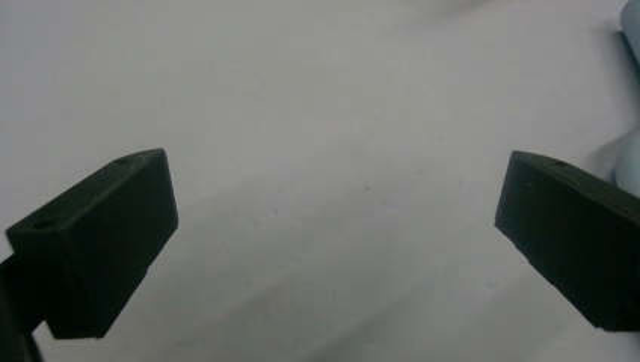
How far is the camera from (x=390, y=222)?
0.459 ft

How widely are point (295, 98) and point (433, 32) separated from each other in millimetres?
108

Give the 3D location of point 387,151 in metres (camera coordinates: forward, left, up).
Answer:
(0.160, -0.033, 0.015)

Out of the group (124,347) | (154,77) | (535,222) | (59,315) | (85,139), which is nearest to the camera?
(59,315)

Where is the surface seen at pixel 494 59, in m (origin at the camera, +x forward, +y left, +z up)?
(0.199, -0.106, 0.075)

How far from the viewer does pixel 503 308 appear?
0.121 m

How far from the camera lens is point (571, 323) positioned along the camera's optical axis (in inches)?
4.66

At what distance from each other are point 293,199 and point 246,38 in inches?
4.83

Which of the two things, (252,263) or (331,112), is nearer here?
(252,263)

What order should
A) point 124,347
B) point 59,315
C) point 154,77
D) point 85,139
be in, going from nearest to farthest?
point 59,315, point 124,347, point 85,139, point 154,77

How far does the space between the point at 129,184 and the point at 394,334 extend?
0.321ft

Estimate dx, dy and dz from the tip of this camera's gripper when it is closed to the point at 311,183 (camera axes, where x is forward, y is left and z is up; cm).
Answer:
(4.2, 0.9, -0.5)

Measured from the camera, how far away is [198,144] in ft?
0.529

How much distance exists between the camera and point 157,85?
184 mm

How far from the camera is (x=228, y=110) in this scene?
0.570 ft

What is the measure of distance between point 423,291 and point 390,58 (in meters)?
0.139

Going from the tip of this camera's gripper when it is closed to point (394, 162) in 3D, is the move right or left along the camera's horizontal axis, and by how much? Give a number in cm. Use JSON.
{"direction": "right", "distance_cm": 3.1}

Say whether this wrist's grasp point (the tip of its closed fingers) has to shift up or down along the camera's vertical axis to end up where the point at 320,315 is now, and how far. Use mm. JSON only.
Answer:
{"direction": "down", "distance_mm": 54}

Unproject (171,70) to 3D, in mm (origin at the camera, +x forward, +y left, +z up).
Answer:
(191, 87, 65)

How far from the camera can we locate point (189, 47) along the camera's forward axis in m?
0.202

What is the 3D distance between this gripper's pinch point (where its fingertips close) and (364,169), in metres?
0.049

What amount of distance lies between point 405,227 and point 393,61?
10.9 cm

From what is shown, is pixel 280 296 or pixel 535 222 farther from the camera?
pixel 280 296

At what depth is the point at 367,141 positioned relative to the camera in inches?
6.45

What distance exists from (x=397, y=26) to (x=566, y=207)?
0.599 ft

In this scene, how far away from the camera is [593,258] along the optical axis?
0.064 metres

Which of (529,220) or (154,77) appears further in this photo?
(154,77)
